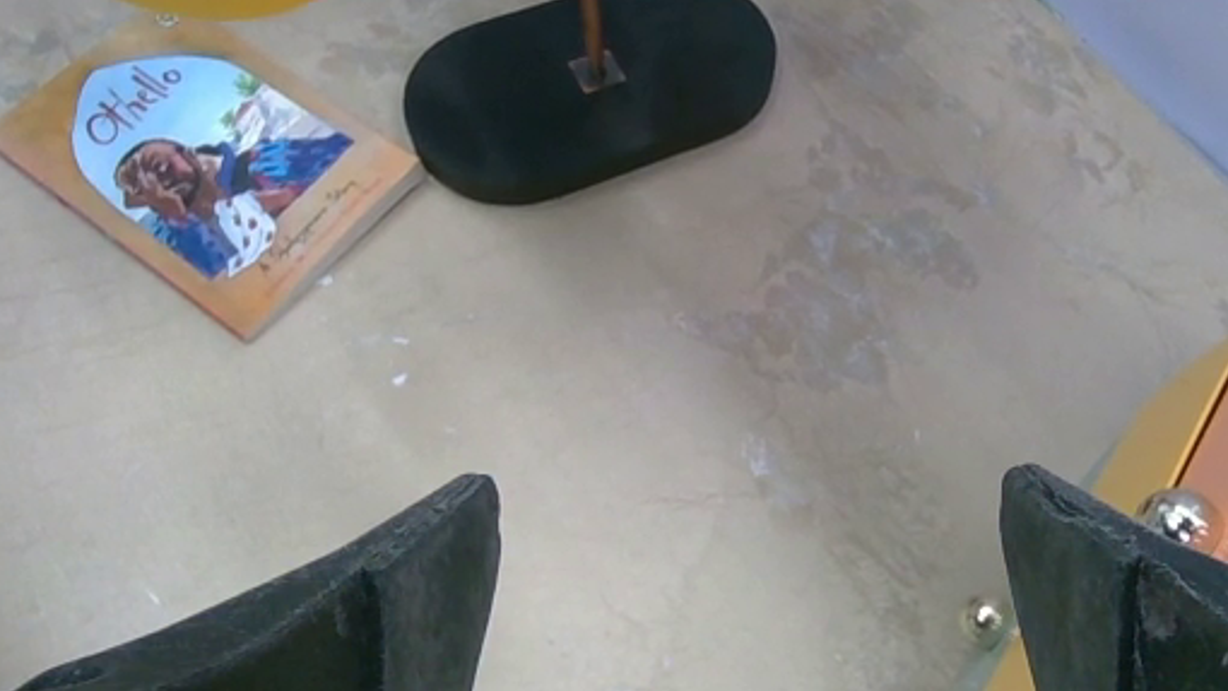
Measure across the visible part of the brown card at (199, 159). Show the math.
Physical size ~ 13.3 cm
Endpoints: (130, 250), (273, 62)
Size in pixels = sqrt((273 - 130)**2 + (250 - 62)**2) = 236 px
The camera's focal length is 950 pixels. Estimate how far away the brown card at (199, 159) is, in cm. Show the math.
Depth = focal length * physical size / size in pixels = 950 * 13.3 / 236 = 53.5 cm
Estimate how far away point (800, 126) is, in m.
0.563
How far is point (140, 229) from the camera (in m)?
0.487
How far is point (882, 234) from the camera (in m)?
0.537
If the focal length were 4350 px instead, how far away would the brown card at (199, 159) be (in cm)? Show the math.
Depth = focal length * physical size / size in pixels = 4350 * 13.3 / 236 = 245.1 cm
